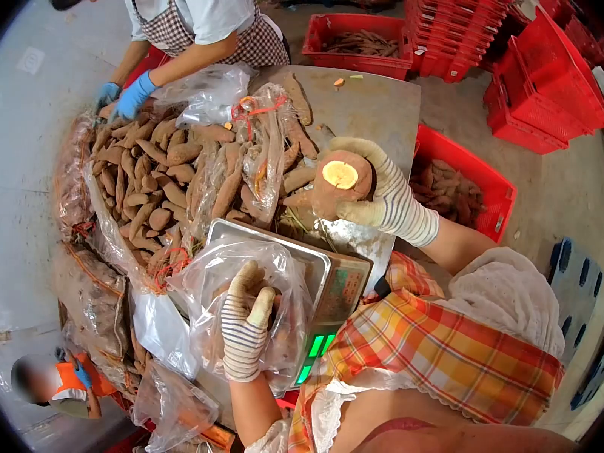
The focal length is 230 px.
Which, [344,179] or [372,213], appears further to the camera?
[372,213]

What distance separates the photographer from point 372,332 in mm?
261

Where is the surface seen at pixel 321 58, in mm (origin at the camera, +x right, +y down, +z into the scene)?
(107, -950, 1056)

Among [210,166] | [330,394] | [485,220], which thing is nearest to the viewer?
[330,394]

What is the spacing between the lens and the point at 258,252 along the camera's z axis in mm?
336

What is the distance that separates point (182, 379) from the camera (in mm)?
559

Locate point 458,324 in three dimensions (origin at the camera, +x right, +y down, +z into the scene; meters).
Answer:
(0.135, 0.085, 0.153)

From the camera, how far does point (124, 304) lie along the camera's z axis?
67.5cm

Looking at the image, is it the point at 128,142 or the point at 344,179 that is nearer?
the point at 344,179

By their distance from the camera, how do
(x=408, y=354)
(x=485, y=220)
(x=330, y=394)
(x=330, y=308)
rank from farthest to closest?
(x=485, y=220), (x=330, y=308), (x=330, y=394), (x=408, y=354)

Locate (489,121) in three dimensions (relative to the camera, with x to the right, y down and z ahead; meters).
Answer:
(1.182, -0.661, 0.987)

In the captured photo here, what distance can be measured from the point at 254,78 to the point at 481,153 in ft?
4.56

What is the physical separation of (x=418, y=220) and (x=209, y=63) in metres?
0.52

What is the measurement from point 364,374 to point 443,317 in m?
0.11

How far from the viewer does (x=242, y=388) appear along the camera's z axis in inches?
10.25

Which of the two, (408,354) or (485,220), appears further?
(485,220)

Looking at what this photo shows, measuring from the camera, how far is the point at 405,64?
0.90 m

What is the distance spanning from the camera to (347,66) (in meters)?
1.03

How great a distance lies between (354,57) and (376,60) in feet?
0.40

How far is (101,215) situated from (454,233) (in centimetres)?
93.3

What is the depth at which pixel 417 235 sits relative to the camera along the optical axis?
0.842ft

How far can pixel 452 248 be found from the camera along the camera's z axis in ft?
0.84

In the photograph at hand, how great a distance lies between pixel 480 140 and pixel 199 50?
1561 millimetres
